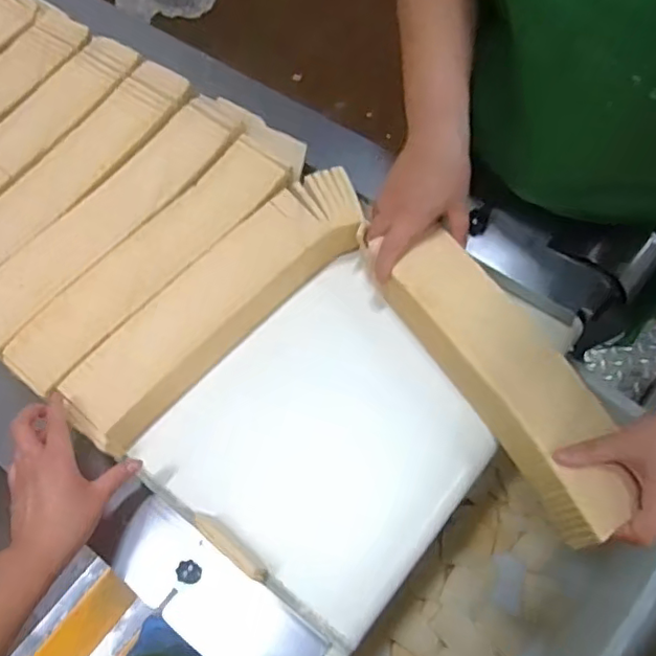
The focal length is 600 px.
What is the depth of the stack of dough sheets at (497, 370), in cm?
56.9
